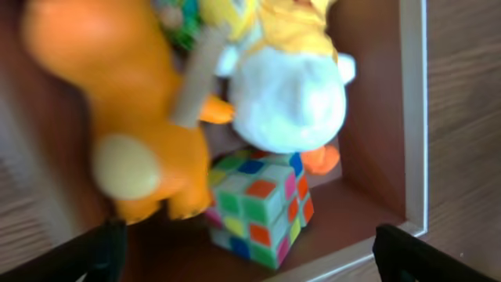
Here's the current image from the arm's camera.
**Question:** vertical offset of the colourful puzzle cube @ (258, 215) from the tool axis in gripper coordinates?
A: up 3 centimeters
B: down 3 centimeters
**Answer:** B: down 3 centimeters

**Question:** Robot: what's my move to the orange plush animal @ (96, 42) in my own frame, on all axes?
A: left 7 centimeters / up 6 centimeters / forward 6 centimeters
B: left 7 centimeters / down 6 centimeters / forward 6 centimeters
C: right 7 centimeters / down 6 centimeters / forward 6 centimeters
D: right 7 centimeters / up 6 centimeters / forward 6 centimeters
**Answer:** A: left 7 centimeters / up 6 centimeters / forward 6 centimeters

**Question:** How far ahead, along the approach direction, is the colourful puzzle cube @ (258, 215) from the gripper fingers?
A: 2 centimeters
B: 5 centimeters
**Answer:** B: 5 centimeters

